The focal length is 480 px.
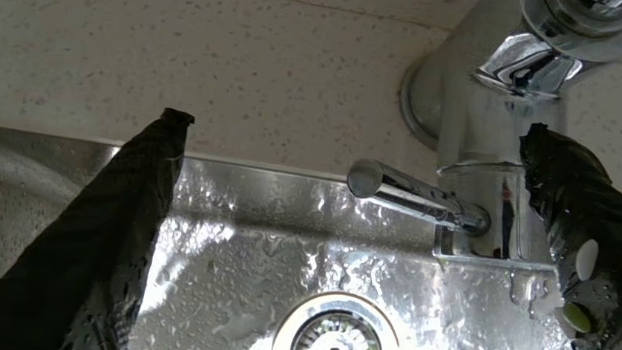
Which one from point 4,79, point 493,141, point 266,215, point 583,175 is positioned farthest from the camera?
point 266,215

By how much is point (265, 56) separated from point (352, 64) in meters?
0.043

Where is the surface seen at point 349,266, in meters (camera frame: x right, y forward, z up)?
(0.034, 0.430, -0.080)

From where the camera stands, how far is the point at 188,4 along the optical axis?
0.241 metres

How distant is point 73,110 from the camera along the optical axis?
232 millimetres

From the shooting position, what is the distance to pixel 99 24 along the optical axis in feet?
0.774

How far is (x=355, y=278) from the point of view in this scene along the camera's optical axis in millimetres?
428

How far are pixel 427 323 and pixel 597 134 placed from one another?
0.235 meters

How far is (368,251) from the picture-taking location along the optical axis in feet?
1.416

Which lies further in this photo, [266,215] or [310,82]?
[266,215]

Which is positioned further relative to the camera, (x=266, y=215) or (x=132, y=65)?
(x=266, y=215)

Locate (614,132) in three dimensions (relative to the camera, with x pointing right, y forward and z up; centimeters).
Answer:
(15.5, 25.3, 2.2)

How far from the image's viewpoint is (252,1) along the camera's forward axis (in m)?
0.244

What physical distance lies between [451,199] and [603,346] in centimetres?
6.9

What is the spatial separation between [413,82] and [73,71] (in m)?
0.164

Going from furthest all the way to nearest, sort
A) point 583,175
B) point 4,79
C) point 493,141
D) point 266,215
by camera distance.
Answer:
point 266,215 > point 4,79 > point 493,141 > point 583,175

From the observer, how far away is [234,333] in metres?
0.414

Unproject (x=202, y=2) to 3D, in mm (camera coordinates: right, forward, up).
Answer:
(-54, 242, 85)

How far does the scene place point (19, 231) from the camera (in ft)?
1.064

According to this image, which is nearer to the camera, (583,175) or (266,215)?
(583,175)

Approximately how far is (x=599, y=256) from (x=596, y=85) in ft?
0.655

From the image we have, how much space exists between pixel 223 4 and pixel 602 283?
0.209 metres

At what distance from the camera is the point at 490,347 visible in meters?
0.429
